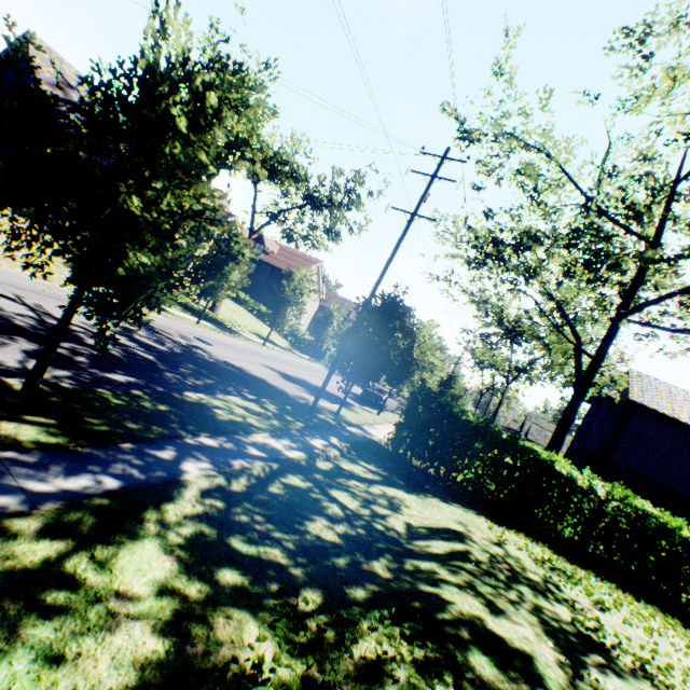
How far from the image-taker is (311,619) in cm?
411

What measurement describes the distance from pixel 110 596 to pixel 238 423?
5773 mm

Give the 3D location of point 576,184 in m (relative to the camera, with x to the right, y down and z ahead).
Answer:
(7.29, -5.05, 10.88)

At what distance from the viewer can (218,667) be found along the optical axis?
310 cm

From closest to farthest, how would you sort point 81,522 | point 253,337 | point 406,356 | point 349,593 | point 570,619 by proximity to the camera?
point 81,522, point 349,593, point 570,619, point 406,356, point 253,337

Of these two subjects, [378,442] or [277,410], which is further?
[378,442]

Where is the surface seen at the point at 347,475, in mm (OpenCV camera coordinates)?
(75, 3660, 9641)

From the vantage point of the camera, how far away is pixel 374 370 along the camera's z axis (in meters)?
15.2

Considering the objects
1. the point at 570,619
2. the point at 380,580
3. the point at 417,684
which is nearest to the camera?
the point at 417,684

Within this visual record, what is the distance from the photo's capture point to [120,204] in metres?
4.97

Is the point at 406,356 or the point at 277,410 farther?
the point at 406,356

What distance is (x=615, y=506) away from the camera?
11273 mm

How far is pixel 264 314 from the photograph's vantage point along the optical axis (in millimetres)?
43562

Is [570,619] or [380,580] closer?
[380,580]

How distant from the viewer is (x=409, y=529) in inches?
314

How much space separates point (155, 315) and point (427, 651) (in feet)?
59.6

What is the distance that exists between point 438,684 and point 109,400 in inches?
274

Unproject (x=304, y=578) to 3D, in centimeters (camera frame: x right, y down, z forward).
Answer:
(-57, 327, 484)

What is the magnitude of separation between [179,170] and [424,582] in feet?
25.5

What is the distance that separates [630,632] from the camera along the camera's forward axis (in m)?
7.10

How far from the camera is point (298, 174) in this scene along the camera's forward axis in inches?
1158

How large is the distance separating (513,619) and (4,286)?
15.2 m

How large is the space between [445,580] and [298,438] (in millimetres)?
5559
